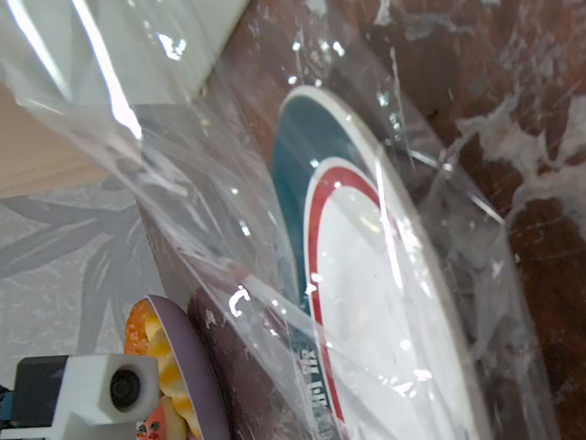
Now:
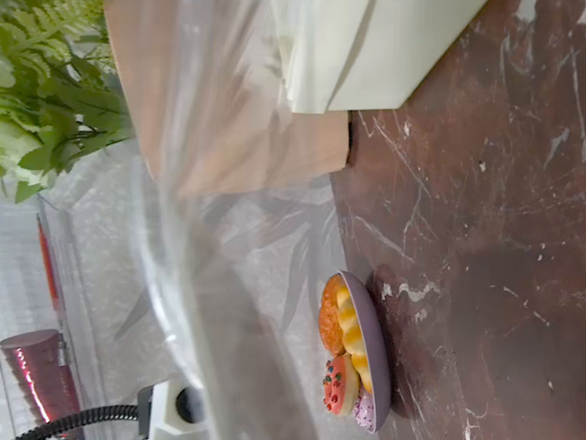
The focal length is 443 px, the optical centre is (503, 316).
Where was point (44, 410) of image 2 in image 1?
out of view
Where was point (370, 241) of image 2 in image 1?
[183, 258]
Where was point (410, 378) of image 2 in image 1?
[249, 420]
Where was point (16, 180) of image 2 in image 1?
out of view
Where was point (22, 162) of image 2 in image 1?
out of view
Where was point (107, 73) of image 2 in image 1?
out of view
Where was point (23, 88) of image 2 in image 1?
out of view
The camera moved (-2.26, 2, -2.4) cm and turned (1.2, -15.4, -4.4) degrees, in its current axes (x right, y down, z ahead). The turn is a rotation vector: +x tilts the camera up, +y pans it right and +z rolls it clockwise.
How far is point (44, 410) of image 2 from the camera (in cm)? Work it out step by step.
Match in image 1: out of view, so can't triangulate
Depth ~ 49.8 cm
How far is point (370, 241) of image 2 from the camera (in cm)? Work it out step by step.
Match in image 1: (183, 258)
Lens distortion: small
Corrected for the turn = (183, 258) rotated by (-1.2, 15.4, 4.4) degrees = (342, 258)
Parallax in x = 342 - 370 = -28 px
Pixels from centre = 342 - 503 = -161 px
Depth = (focal length * move right - pixels from centre * move ahead) / parallax = (443 * (-2.26) - (-161) * (-2.4)) / (-28) = (-1001.18 - 386.4) / (-28) = -1387.58 / (-28) = 49.6 cm
